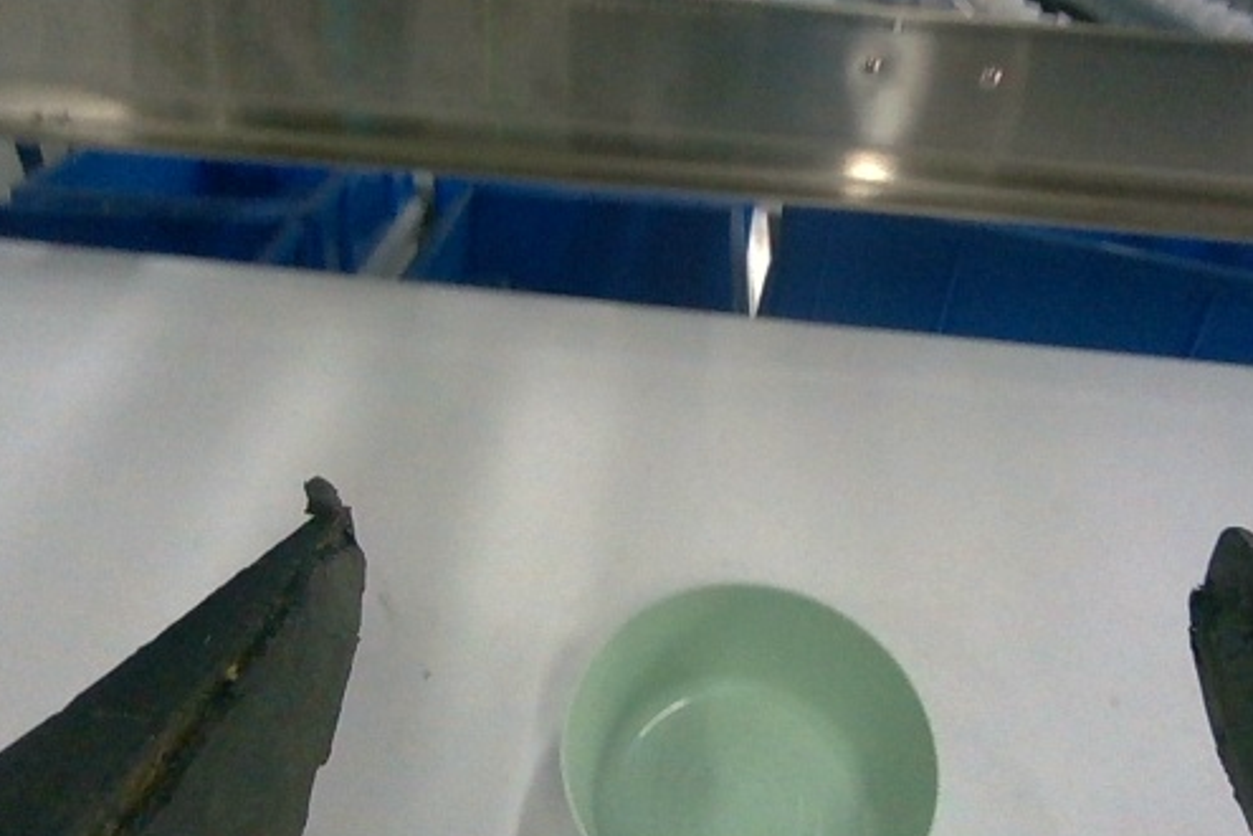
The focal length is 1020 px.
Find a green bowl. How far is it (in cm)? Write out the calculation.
Location: (750, 751)
Edge pixels: (563, 744), (935, 744)
Apparent size = 935 - 563 = 372 px
Real size ~ 12.0 cm
Depth = focal length * real size / apparent size = 1020 * 12.0 / 372 = 32.9 cm
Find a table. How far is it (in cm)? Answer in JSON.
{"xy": [165, 401], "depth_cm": 48.3}
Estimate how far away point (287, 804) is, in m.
0.085
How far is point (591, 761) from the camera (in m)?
0.338
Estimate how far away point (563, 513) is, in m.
0.446
